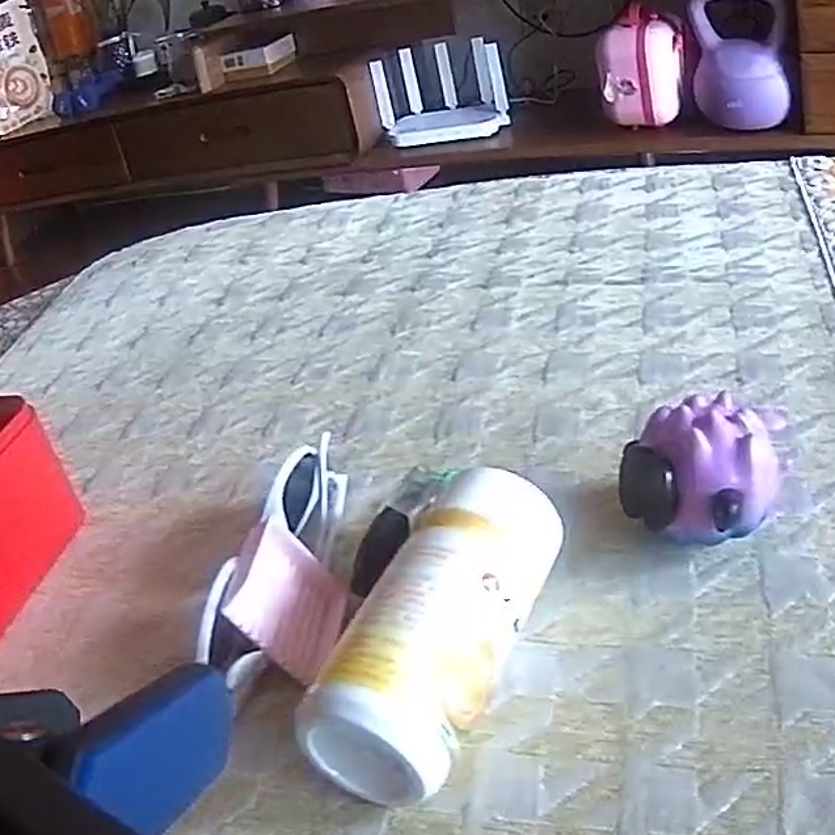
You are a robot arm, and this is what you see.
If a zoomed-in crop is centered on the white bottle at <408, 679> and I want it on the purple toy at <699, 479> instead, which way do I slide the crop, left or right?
right
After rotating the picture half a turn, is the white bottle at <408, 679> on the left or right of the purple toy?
right
